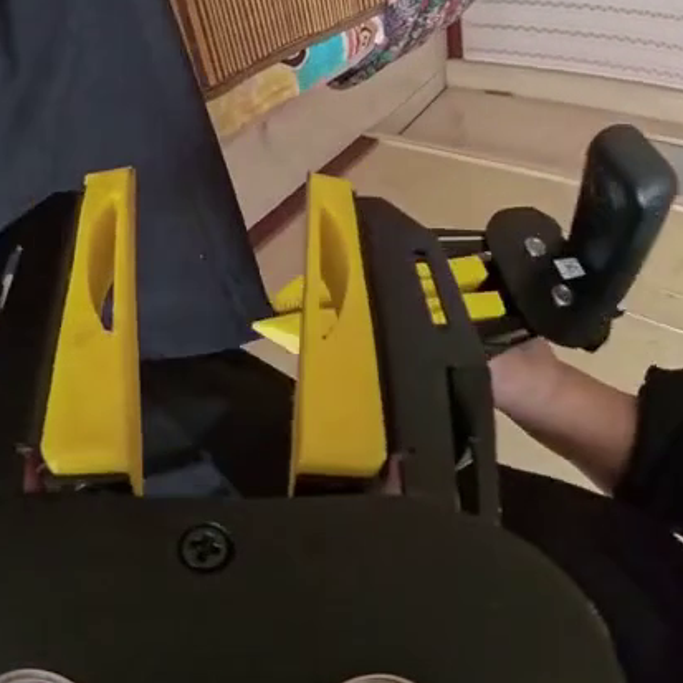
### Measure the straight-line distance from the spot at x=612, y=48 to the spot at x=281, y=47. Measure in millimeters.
2282

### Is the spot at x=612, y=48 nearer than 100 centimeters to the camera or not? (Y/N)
N.

